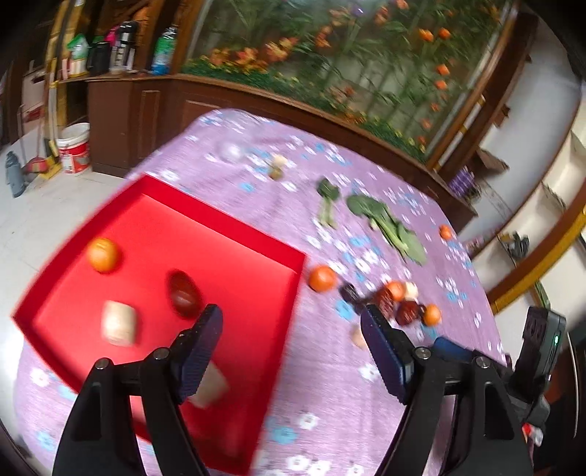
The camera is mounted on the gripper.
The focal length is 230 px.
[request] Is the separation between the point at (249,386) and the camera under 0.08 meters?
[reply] No.
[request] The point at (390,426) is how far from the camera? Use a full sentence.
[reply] Relative to the camera, the point at (390,426) sits at a depth of 0.176 meters.
